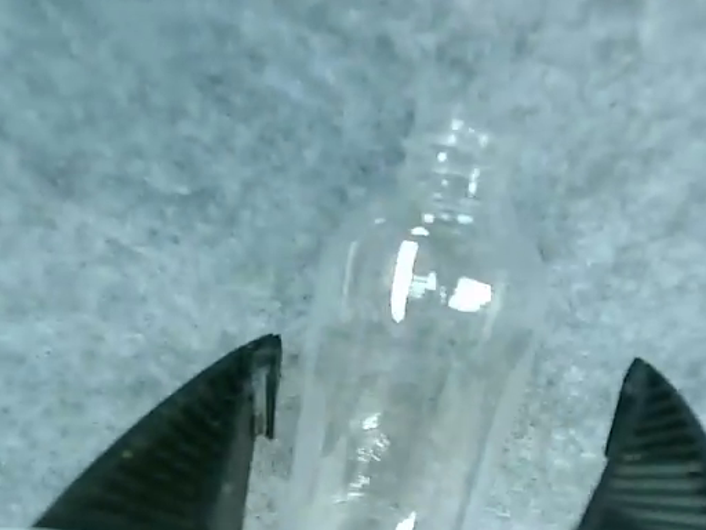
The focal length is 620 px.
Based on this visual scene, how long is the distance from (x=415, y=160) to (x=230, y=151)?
0.122ft

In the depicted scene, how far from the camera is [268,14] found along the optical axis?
0.367 feet

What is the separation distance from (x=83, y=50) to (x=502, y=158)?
0.083m

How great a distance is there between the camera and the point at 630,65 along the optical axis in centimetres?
11.4

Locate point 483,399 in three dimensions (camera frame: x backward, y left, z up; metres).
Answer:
(-0.151, -0.031, -0.032)

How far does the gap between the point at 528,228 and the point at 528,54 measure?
0.115 feet

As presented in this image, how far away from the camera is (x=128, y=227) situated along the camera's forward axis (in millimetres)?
132

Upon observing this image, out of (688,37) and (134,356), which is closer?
(688,37)

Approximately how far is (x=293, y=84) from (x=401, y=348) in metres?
0.064

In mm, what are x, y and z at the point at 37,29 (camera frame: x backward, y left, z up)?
(-114, 59, 44)

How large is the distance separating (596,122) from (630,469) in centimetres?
6.4

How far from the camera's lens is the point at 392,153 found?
12.3cm

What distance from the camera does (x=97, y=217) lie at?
0.431ft

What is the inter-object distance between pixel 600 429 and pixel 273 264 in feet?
0.291

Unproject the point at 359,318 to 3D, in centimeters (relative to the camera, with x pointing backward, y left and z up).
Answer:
(-14.1, -0.1, -1.2)

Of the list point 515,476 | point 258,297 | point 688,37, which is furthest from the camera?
point 515,476

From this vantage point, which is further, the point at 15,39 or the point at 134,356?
the point at 134,356

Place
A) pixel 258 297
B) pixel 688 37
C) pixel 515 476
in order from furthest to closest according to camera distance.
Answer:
1. pixel 515 476
2. pixel 258 297
3. pixel 688 37

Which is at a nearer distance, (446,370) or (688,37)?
(688,37)

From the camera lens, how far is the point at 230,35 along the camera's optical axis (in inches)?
4.47

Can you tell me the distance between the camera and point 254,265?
13.6 centimetres

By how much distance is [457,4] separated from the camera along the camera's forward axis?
110mm

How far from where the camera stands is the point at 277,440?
0.155 m
